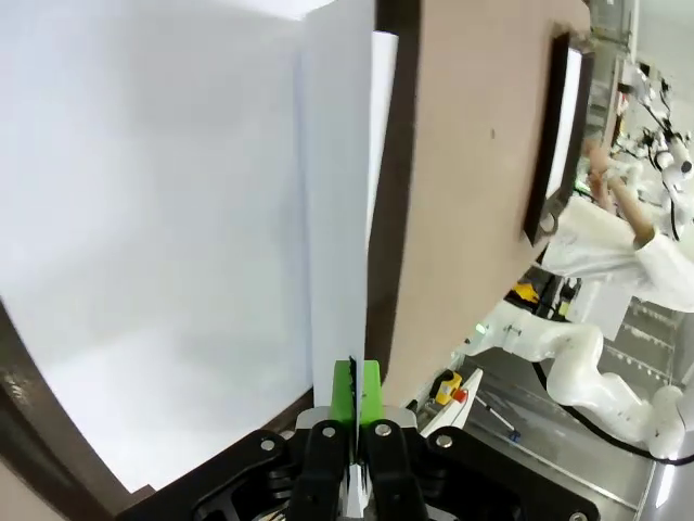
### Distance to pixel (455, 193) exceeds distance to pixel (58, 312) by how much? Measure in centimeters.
About 25.5cm

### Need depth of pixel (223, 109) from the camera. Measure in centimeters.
About 16.2cm

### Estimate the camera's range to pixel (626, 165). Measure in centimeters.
About 233.4cm

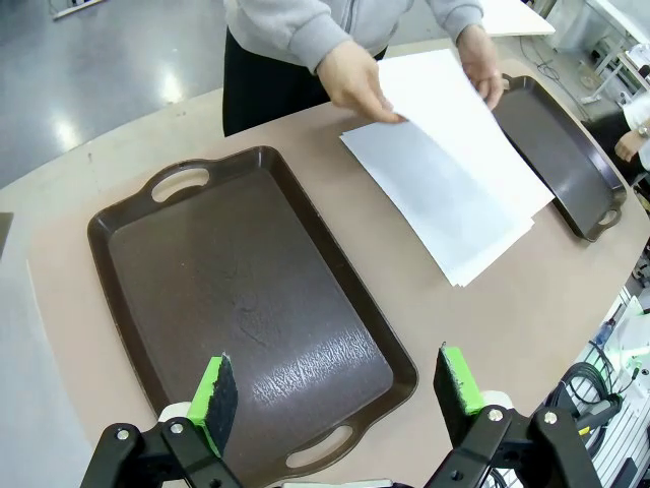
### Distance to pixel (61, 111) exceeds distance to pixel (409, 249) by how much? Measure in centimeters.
About 103.7cm

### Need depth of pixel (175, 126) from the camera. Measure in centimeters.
About 161.9cm

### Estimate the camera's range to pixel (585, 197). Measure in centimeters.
About 62.7cm

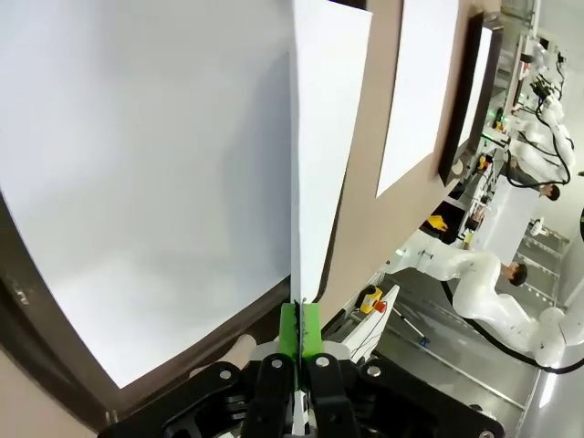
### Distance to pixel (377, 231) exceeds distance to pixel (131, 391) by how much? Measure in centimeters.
About 28.9cm

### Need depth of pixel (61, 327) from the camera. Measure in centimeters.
About 15.5cm

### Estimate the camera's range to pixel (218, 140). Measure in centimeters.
About 19.4cm

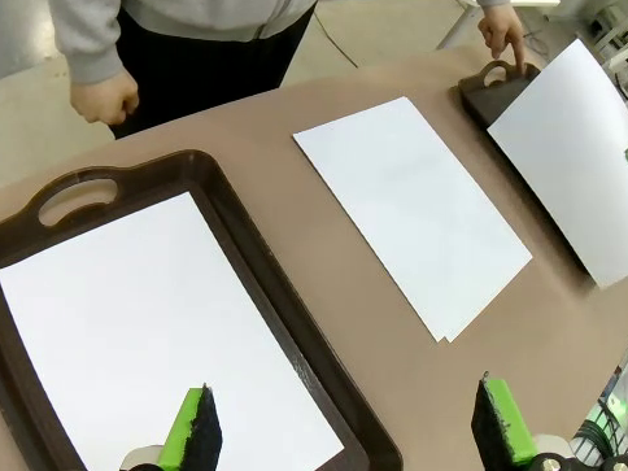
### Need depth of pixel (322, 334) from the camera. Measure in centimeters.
About 45.9cm

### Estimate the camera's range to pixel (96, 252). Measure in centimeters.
About 40.6cm

